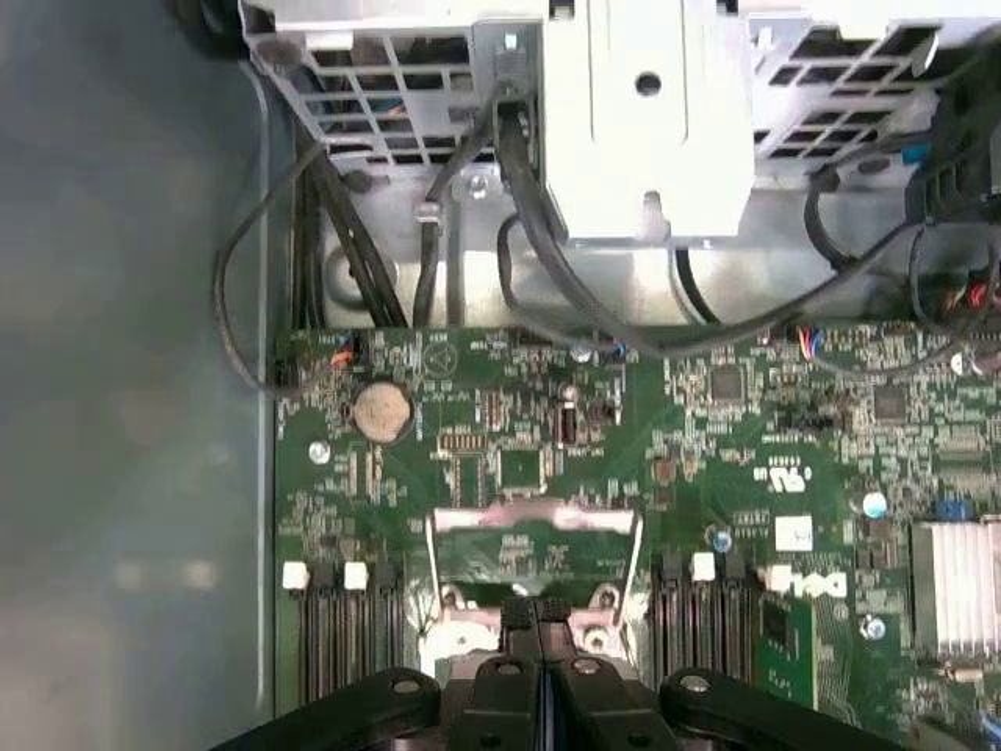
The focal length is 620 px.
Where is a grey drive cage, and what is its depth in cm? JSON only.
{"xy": [642, 127], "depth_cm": 14.3}
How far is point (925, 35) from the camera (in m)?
0.155
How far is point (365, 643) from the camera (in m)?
0.218
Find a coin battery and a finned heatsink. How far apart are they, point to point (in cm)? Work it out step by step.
Coin battery: at (383, 410), depth ≈ 21.7 cm
Finned heatsink: at (957, 581), depth ≈ 20.7 cm
Difference across the image ≈ 20.3 cm
Depth difference = 21.7 - 20.7 = 1.0 cm
Total distance = √(difference across the image² + depth difference²) = √(20.3² + 1.0²) = 20.3 cm
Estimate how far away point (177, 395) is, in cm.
16.2
